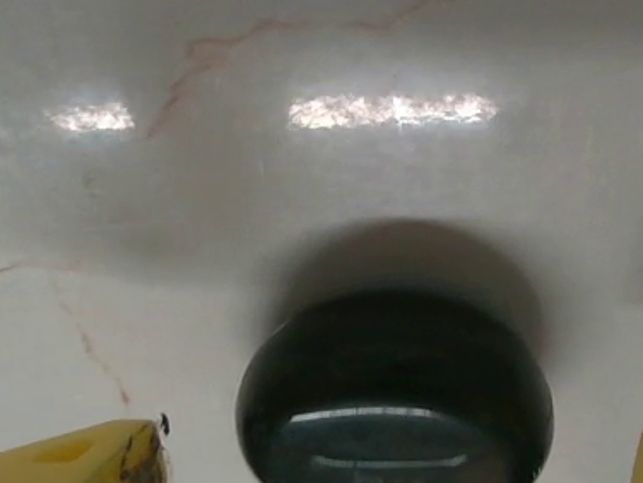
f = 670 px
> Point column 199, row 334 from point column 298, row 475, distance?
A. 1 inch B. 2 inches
A
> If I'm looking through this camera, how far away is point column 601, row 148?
3 inches
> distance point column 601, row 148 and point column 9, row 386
4 inches
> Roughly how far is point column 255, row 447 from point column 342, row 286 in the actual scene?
1 inch
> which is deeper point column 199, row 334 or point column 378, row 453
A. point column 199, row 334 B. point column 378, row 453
A
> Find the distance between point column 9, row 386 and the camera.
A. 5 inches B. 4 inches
A
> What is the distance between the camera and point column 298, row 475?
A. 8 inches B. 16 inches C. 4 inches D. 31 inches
C
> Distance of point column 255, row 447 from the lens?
4 inches
